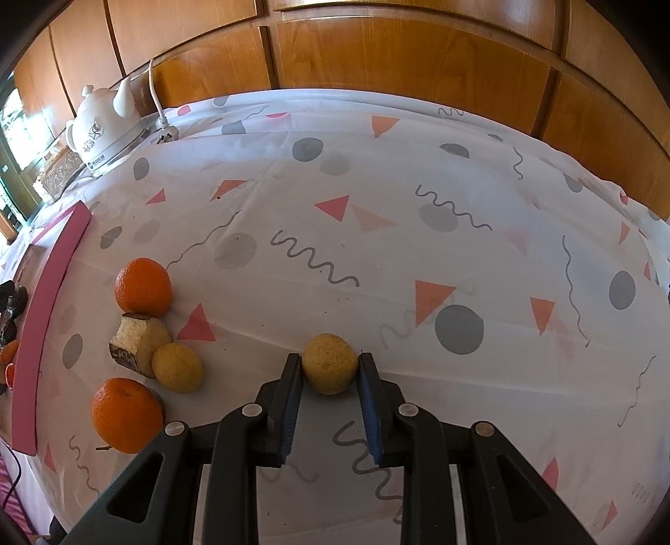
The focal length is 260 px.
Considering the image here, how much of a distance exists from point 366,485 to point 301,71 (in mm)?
434

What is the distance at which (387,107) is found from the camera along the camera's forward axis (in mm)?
238

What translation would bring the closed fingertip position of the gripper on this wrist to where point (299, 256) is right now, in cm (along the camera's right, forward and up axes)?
(-2.0, 2.9, 5.9)

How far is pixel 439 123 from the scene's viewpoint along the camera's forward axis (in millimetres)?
230

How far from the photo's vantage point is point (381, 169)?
0.653 feet

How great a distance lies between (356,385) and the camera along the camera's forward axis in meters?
0.115

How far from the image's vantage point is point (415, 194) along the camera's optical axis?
18.4 centimetres

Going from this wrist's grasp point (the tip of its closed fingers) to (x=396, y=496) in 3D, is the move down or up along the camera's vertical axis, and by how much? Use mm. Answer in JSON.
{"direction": "down", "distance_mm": 55}

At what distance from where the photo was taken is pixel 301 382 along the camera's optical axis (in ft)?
0.353

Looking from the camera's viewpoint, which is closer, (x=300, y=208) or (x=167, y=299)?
(x=167, y=299)

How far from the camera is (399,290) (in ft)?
0.465

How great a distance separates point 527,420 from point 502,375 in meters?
0.032

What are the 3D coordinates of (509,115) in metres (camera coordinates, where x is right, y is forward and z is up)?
(0.235, 0.212, 0.232)

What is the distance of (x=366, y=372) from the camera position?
10.1 centimetres

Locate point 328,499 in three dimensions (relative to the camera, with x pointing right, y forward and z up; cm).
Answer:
(0.0, 8.7, -9.1)

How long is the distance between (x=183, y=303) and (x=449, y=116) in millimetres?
343

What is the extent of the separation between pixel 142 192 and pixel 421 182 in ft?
0.948

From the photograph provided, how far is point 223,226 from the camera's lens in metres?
0.178

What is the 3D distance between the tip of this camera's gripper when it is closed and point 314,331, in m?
0.019

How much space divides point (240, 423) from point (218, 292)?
0.096 m

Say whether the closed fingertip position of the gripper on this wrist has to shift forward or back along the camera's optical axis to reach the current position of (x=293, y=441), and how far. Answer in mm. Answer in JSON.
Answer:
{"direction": "back", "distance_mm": 27}

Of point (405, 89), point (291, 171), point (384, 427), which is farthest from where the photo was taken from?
point (405, 89)

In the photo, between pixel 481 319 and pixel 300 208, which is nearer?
pixel 481 319

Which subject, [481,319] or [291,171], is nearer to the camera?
[481,319]

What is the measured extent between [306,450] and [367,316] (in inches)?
2.93

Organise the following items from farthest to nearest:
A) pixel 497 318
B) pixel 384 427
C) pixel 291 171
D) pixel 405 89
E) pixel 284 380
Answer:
1. pixel 405 89
2. pixel 291 171
3. pixel 497 318
4. pixel 284 380
5. pixel 384 427

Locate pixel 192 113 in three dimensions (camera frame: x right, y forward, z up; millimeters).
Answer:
(-234, 316, 308)
